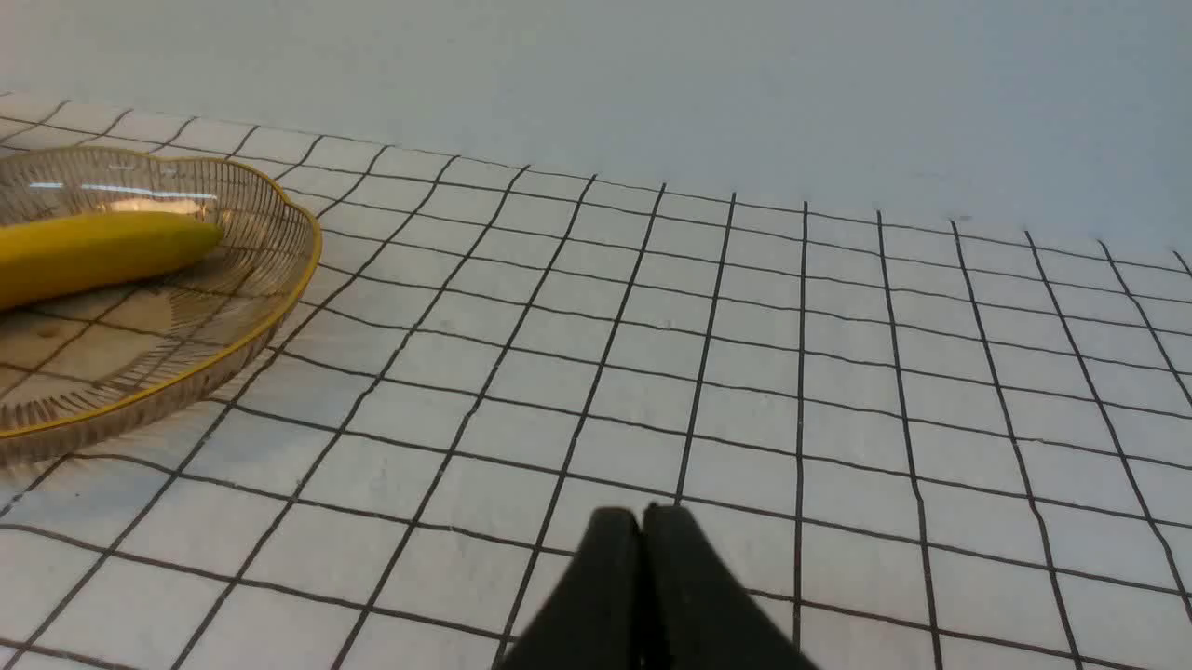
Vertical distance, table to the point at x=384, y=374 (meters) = 0.00
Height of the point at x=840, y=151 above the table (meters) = 0.04
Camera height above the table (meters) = 0.25
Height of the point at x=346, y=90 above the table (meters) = 0.04
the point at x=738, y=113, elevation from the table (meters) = 0.06
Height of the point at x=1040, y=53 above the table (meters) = 0.12
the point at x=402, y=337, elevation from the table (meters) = 0.00
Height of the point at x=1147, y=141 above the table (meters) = 0.07
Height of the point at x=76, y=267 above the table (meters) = 0.04
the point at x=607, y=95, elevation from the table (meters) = 0.06
